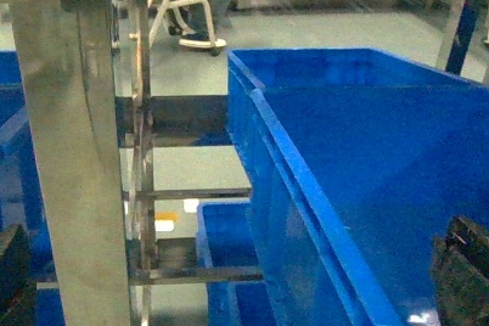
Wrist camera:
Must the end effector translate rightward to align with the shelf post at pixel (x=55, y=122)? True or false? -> False
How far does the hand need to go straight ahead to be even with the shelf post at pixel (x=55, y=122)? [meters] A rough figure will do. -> 0.11 m
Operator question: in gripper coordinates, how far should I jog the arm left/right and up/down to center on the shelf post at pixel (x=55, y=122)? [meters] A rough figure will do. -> 0.07 m left, 0.03 m down
